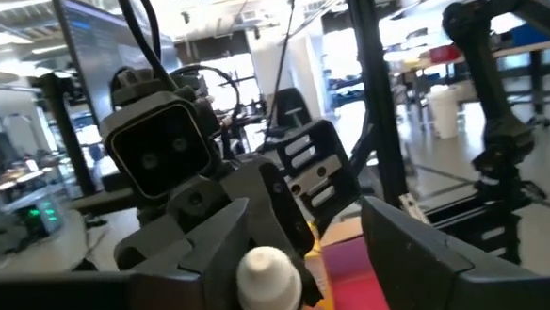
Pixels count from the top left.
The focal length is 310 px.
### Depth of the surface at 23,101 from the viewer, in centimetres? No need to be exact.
460 cm.

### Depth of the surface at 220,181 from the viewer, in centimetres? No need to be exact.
16 cm.

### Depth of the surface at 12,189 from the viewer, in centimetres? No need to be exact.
392 cm.

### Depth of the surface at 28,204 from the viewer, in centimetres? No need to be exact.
390 cm.

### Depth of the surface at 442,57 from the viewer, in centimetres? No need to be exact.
351 cm.

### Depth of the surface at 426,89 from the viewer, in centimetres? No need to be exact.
395 cm.

